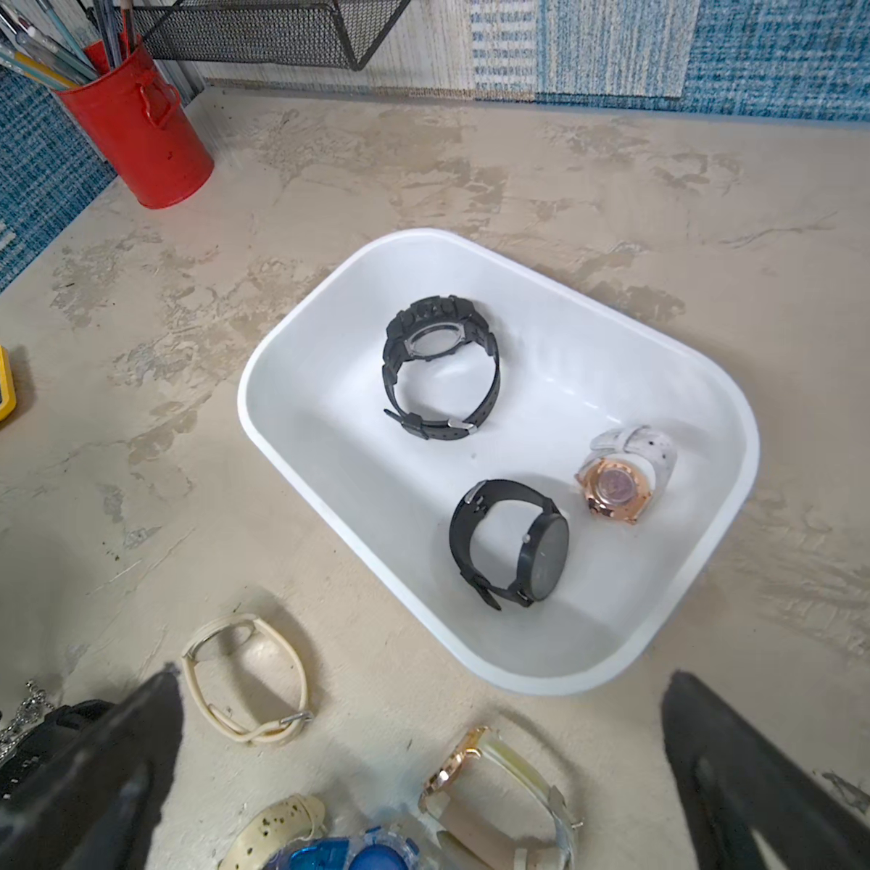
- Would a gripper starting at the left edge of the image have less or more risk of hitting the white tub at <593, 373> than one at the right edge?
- less
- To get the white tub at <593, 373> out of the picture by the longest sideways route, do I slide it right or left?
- left
